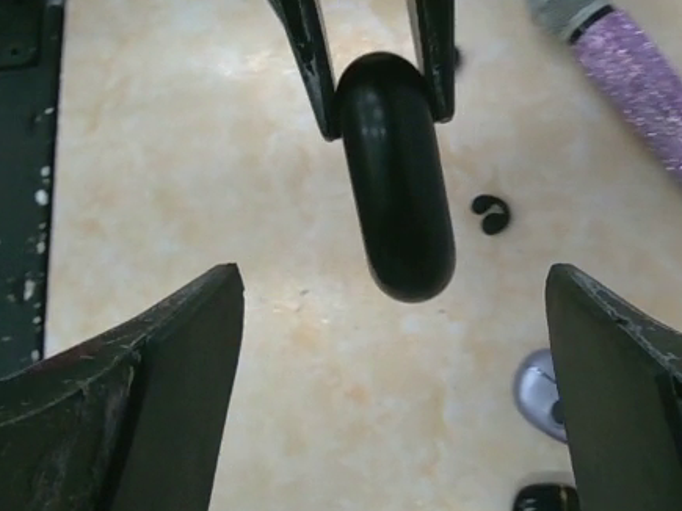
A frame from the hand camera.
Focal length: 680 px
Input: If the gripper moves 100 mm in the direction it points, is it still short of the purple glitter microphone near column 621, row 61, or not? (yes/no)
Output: Yes
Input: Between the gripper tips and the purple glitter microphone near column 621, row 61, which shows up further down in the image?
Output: The gripper tips
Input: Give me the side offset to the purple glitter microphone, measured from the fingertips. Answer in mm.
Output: 129 mm to the right
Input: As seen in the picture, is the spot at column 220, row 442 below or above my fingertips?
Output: Below
